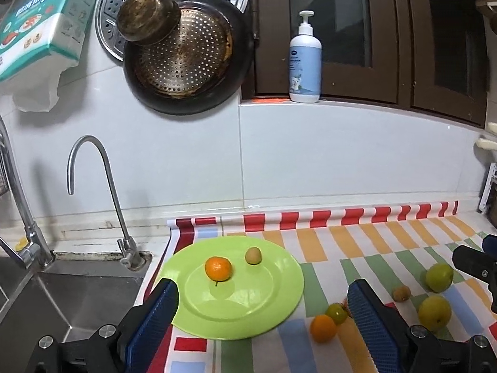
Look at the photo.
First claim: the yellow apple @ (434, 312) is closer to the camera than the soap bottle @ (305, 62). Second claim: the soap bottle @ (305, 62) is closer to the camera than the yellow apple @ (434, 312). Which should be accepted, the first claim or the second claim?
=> the first claim
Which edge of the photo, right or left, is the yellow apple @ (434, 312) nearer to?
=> right
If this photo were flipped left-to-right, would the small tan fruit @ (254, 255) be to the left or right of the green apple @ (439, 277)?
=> right
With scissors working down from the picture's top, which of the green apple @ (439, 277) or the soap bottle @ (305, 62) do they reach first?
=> the soap bottle
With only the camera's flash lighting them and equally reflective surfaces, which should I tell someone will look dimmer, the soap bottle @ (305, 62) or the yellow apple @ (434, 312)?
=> the soap bottle
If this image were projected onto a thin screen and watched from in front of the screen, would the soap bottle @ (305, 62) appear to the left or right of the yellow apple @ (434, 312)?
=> left
